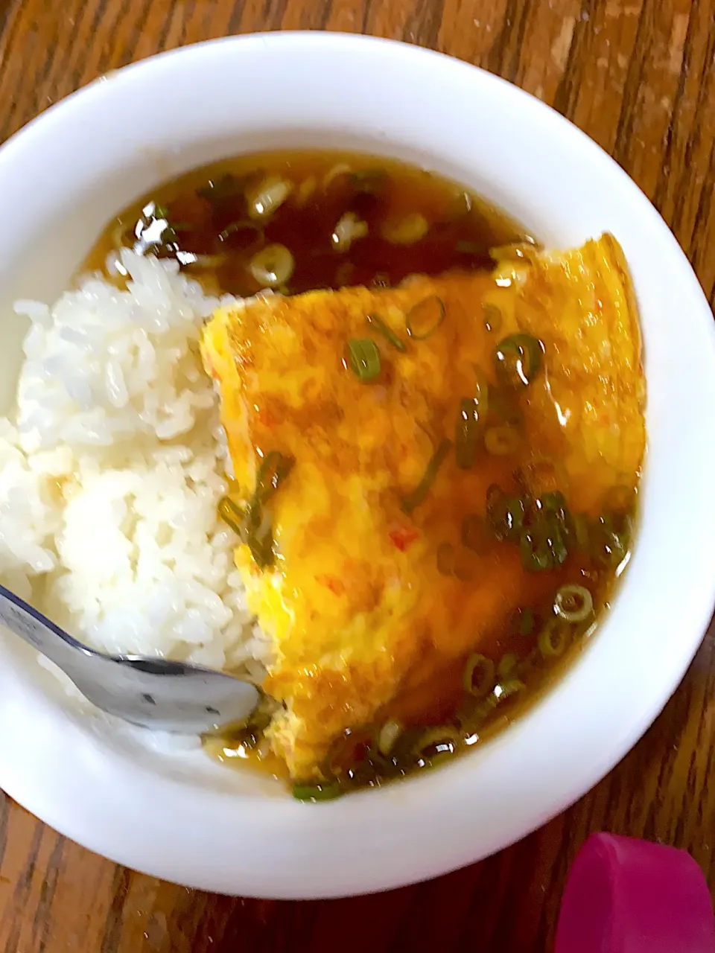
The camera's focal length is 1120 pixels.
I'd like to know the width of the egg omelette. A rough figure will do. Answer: Maybe 0.11 m.
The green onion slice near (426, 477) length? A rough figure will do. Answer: My estimate is 0.02 m.
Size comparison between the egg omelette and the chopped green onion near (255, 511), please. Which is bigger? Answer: That would be the egg omelette.
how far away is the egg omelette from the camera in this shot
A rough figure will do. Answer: The camera is 0.28 m from the egg omelette.
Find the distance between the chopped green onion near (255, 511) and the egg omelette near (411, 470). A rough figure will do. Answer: I'd say 0.04 m.
